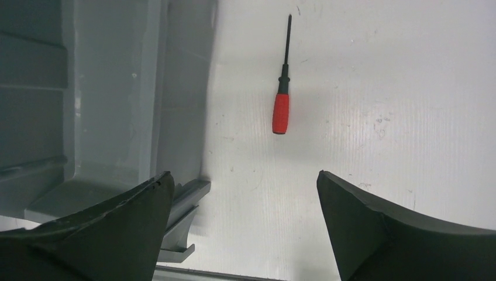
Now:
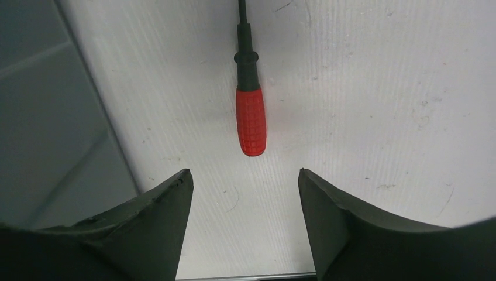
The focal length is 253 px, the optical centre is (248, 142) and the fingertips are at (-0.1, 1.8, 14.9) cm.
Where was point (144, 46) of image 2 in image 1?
[237, 70]
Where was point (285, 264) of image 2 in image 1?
[285, 264]
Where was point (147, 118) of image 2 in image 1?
[224, 109]
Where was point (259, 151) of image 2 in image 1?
[282, 131]
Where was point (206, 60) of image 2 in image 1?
[264, 79]
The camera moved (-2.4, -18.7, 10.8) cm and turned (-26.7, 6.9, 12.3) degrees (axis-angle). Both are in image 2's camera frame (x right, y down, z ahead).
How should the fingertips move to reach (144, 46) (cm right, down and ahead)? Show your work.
In image 1: (237, 70)
Lens distortion: small
Without the rotation = (237, 70) rotated by (26.7, -6.9, -12.3) degrees = (162, -83)
Disparity in y = -83 − 46 = -129 px
Pixels from centre = -83 − 142 = -225 px
Depth = (focal length × move down − pixels from centre × move ahead) ÷ disparity = (253 × (-18.7) − (-225) × 10.8) ÷ (-129) = (-4731.1 − (-2430)) ÷ (-129) = -2301.1 ÷ (-129) = 17.8 cm
Right of the camera = (x − centre x) × depth ÷ focal length = (144 − 248) × 17.8 ÷ 253 = -7.3 cm
Down from the camera = (y − centre y) × depth ÷ focal length = (46 − 142) × 17.8 ÷ 253 = -6.8 cm
From the fingertips = (right, down, depth) − fingertips = (-7.3, -6.8, 17.8) − (-0.1, 1.8, 14.9) = (-7.2, -8.6, 2.9) cm
Would closing now pinch that exact spot? no
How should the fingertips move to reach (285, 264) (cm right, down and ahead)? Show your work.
In image 1: (285, 264)
Lens distortion: small
Without the rotation = (285, 264) rotated by (26.7, -6.9, -12.3) degrees = (262, 132)
Disparity in y = 132 − 264 = -132 px
Pixels from centre = 132 − 142 = -10 px
Depth = (focal length × move down − pixels from centre × move ahead) ÷ disparity = (253 × (-18.7) − (-10) × 10.8) ÷ (-132) = (-4731.1 − (-108)) ÷ (-132) = -4623.1 ÷ (-132) = 35.0 cm
Right of the camera = (x − centre x) × depth ÷ focal length = (285 − 248) × 35.0 ÷ 253 = 5.1 cm
Down from the camera = (y − centre y) × depth ÷ focal length = (264 − 142) × 35.0 ÷ 253 = 16.9 cm
From the fingertips = (right, down, depth) − fingertips = (5.1, 16.9, 35.0) − (-0.1, 1.8, 14.9) = (5.2, 15.1, 20.1) cm
Would closing now pinch that exact spot? no
